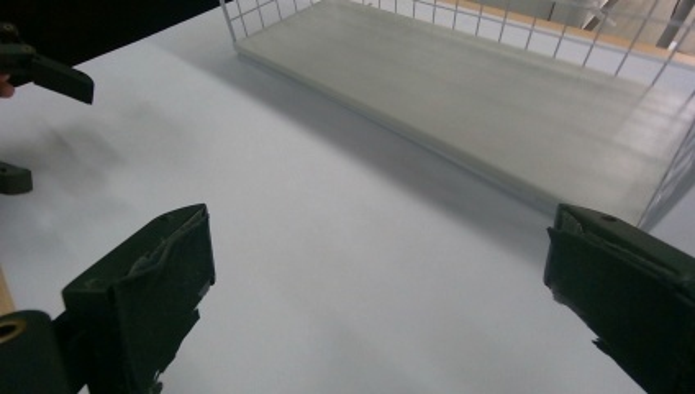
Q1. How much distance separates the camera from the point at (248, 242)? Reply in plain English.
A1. The point at (248, 242) has a depth from the camera of 23.2 centimeters.

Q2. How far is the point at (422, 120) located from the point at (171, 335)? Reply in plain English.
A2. In the real scene, the point at (422, 120) and the point at (171, 335) are separated by 23.6 centimeters, point to point.

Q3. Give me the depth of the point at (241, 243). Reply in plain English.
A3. The z-distance from the camera to the point at (241, 243) is 23.2 centimeters.

